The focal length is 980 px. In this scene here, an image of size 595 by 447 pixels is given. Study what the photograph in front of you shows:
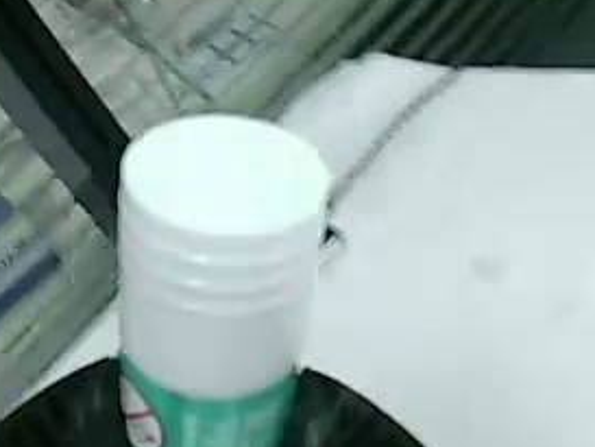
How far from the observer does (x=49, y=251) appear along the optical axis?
28.49 inches

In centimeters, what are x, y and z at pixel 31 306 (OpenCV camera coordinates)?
(-19.8, 6.2, 71.9)

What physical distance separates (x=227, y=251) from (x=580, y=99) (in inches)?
19.80

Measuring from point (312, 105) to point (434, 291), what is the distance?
24.4 cm

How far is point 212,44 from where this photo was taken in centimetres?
78.4

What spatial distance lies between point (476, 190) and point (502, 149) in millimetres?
34

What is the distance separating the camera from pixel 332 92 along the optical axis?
2.354 feet

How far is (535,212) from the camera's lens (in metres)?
0.518

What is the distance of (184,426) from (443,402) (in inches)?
13.67

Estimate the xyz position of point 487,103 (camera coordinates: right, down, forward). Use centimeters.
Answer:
(11.5, -7.3, 61.0)

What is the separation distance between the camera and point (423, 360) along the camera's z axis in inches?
18.75

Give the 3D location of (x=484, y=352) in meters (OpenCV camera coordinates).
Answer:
(0.087, 0.060, 0.463)

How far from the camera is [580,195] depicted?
51.1cm

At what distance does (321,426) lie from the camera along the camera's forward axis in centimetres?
12.4

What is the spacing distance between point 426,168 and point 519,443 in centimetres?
21.6

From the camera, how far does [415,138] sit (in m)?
0.620

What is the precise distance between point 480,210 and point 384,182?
7.9 cm

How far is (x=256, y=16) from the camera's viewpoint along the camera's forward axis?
0.801 metres
